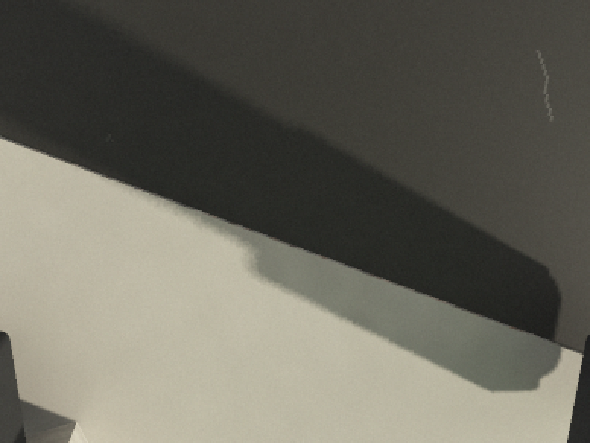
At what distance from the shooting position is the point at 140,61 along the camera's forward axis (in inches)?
4.19

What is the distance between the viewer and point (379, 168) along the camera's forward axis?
4.54 inches

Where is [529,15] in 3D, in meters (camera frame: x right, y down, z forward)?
(0.036, -0.031, 0.107)

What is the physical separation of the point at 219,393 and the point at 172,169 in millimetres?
44

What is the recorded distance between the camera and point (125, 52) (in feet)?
0.347

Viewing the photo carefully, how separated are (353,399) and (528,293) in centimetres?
3.7

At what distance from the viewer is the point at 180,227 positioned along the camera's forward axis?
11.7 centimetres

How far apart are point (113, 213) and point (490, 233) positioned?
0.064m

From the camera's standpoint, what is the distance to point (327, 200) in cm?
11.7

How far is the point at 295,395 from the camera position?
0.131 meters

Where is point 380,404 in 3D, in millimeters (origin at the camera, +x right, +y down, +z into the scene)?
(16, 34, 133)

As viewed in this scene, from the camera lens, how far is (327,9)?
0.105 meters

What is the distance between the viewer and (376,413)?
0.133 metres

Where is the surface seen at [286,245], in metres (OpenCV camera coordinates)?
(-0.001, 0.004, 0.119)

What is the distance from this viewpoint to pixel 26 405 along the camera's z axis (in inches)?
5.07

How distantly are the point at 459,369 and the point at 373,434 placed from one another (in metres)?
0.021
